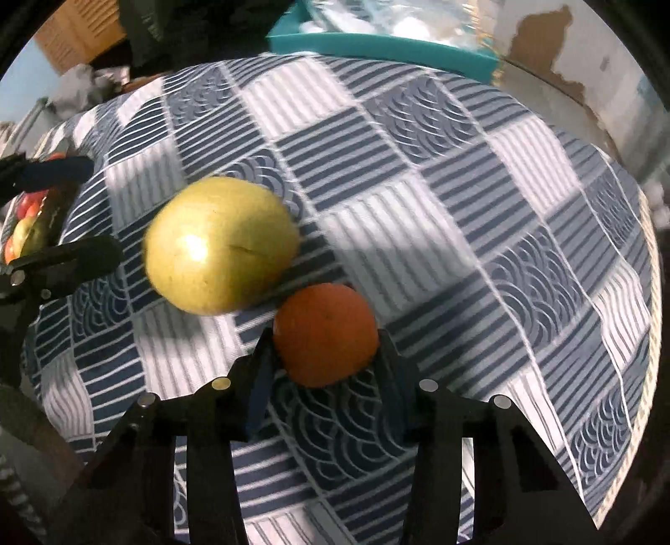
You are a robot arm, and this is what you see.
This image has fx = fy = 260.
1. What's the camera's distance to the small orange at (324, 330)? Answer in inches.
3.6 inches
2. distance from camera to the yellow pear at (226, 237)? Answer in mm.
96 millimetres
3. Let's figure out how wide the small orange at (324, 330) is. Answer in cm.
3.9 centimetres
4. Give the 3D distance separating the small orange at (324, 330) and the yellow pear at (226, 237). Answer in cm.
5.2 centimetres
